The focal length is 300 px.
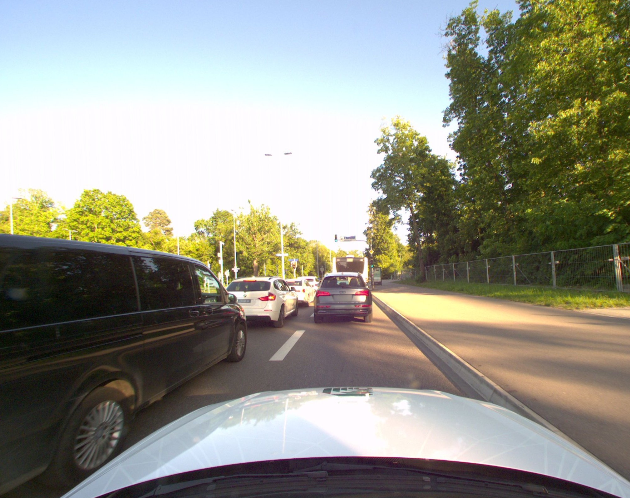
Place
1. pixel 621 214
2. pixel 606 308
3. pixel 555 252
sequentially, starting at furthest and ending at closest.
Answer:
pixel 555 252
pixel 621 214
pixel 606 308

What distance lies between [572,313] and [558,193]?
11671 mm

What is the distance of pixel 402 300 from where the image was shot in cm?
1446

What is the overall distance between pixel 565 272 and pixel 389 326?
1350 cm

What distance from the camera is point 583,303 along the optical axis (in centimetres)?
883

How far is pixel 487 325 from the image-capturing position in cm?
690

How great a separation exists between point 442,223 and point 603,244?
22.2 m

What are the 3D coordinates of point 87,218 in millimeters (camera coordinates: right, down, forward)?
(-43721, -5536, 64120)

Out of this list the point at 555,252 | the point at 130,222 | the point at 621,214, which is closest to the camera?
the point at 621,214

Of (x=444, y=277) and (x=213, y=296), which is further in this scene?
(x=444, y=277)

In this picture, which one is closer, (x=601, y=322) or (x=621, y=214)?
(x=601, y=322)

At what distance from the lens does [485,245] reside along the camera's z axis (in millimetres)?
22897

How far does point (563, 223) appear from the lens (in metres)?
14.2

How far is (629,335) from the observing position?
16.4ft

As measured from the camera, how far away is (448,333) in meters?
6.28

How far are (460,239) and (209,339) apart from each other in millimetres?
29289

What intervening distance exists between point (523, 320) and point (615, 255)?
10179mm

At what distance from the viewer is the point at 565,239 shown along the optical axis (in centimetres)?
1516

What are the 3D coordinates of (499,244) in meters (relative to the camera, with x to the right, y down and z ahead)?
(12.22, -0.30, 18.99)

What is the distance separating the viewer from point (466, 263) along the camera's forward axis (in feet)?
87.0

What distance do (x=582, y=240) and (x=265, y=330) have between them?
1508 cm

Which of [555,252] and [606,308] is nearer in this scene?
[606,308]

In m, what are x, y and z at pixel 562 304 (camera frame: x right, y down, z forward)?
(8.31, 1.83, 9.31)
